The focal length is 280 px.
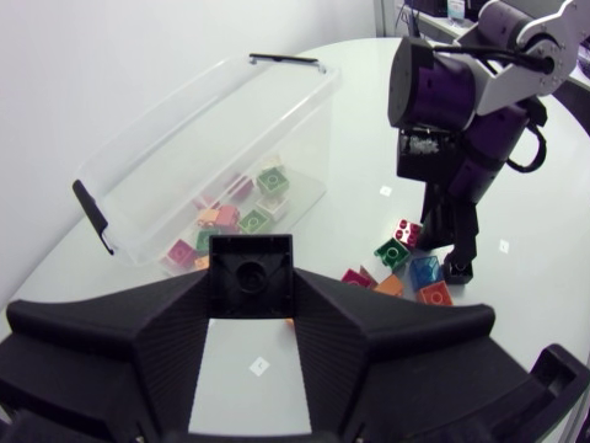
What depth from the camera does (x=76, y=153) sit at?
39.7cm

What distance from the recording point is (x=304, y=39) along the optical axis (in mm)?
793

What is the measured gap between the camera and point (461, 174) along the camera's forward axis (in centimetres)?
21.0

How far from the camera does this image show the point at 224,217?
23.1 cm

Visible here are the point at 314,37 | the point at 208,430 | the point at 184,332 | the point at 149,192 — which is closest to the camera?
the point at 184,332

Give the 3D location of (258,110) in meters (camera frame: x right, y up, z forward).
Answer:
(-0.052, 0.169, 0.397)

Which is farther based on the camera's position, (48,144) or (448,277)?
(48,144)

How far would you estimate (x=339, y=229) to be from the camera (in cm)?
35.9

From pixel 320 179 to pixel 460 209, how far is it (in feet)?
0.622

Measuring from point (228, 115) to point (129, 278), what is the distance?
0.283 meters

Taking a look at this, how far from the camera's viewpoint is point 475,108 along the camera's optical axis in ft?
0.547

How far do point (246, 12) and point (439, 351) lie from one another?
2.574 feet

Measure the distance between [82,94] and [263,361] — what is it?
0.524 metres

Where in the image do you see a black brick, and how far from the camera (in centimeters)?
(252, 277), 10.3 centimeters

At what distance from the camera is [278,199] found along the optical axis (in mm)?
298

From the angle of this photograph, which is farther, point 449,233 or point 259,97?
point 259,97

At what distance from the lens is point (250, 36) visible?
0.617 m

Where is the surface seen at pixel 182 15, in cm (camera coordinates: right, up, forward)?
(-22.6, 44.4, 44.3)
